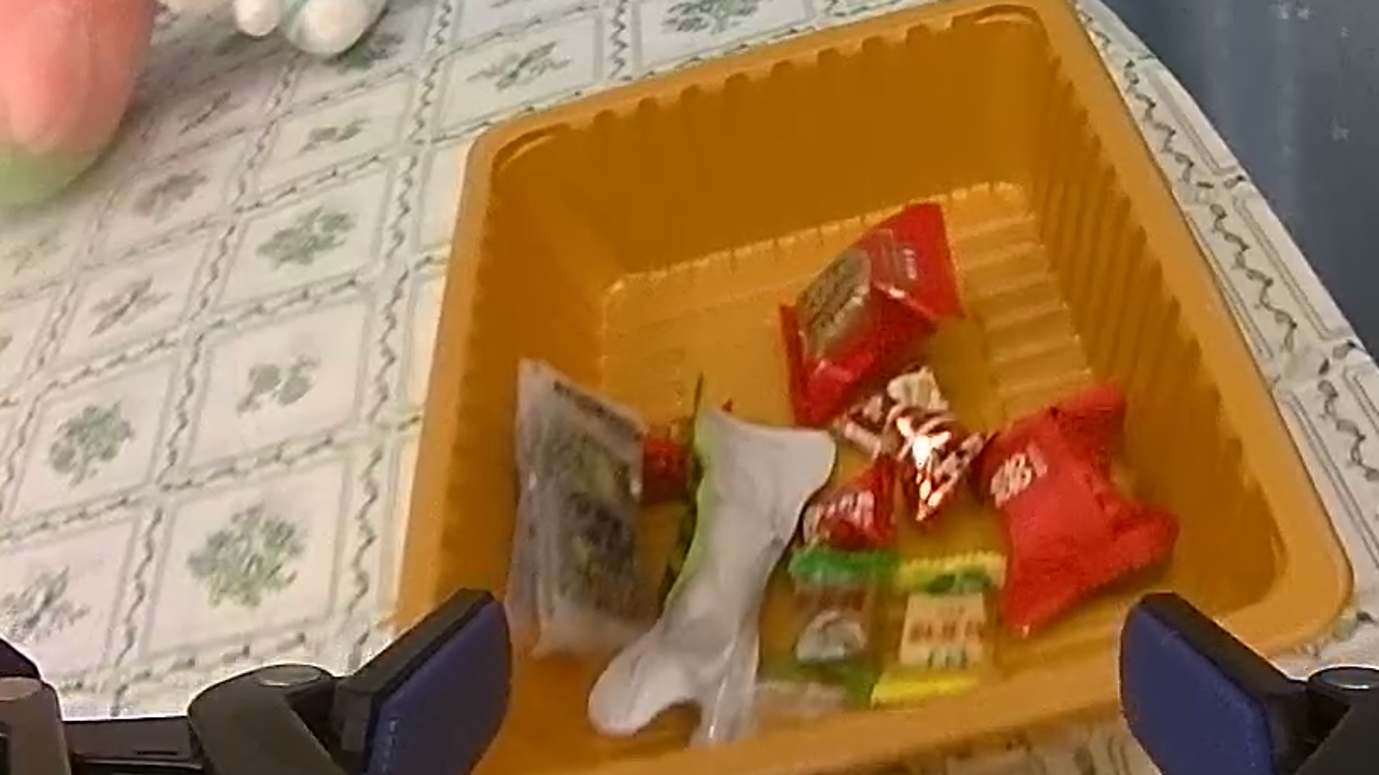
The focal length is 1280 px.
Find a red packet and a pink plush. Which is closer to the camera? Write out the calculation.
Red packet: at (870, 311), depth ≈ 36.9 cm
Pink plush: at (33, 51), depth ≈ 57.5 cm
Compare the depths: 36.9 < 57.5
Closer: red packet
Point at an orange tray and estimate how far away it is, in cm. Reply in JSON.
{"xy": [635, 243], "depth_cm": 46.1}
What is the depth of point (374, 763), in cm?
9.2
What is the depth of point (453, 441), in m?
0.335
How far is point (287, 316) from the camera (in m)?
0.504
